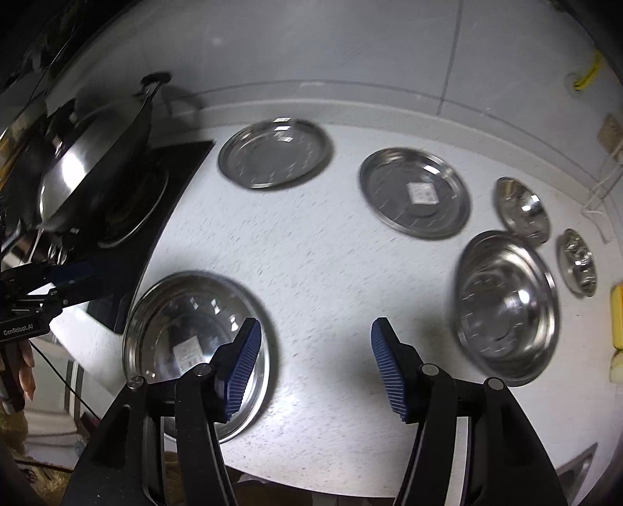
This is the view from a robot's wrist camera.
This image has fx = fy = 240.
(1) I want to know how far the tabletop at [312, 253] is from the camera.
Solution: 10.6 in
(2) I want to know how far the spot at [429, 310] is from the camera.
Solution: 8.9 in
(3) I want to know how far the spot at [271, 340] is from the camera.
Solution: 8.8 in
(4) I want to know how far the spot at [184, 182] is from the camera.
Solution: 13.8 in
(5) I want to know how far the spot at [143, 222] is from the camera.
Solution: 12.2 in
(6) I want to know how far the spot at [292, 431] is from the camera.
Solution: 7.0 in
